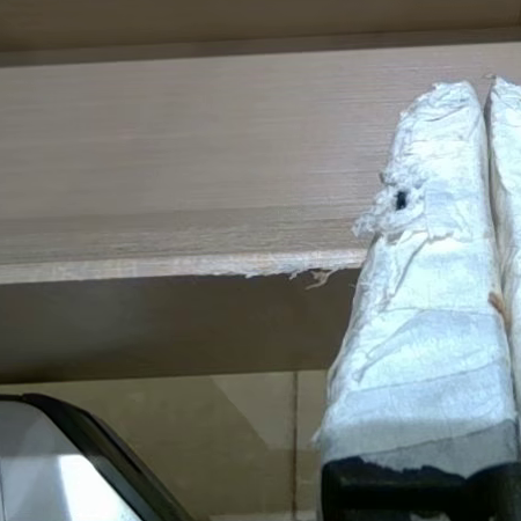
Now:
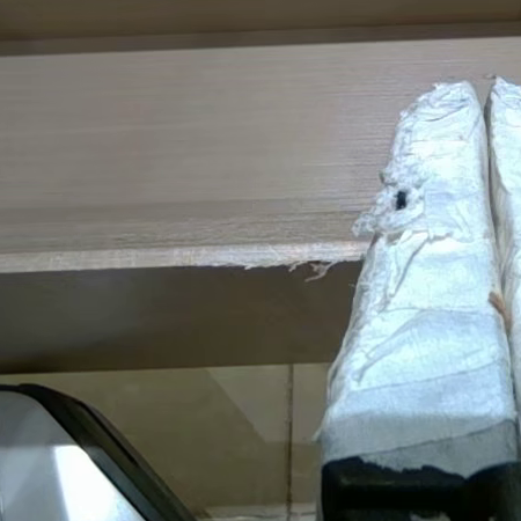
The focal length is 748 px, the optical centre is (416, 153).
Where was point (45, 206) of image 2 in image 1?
[48, 216]
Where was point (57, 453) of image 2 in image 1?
[61, 462]
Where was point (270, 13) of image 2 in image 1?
[270, 21]
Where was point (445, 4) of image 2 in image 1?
[444, 10]
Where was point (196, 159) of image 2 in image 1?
[198, 167]
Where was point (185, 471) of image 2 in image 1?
[190, 480]
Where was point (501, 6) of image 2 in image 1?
[501, 12]
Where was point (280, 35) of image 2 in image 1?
[281, 43]
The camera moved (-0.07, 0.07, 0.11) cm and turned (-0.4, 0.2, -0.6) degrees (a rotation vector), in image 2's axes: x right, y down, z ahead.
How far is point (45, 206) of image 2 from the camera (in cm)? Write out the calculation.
In image 1: (48, 216)
Lens distortion: small
Without the rotation = (48, 216) rotated by (0.4, -0.2, 0.6) degrees = (44, 207)
Shift in x = 44 - 45 = -1 px, too small to triangulate
Depth ≈ 43.3 cm
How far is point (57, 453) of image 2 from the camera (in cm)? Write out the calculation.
In image 1: (61, 462)
Lens distortion: small
Without the rotation = (61, 462) rotated by (0.4, -0.2, 0.6) degrees = (56, 453)
Shift in x = 56 - 57 = -1 px, too small to triangulate
Depth ≈ 39.2 cm
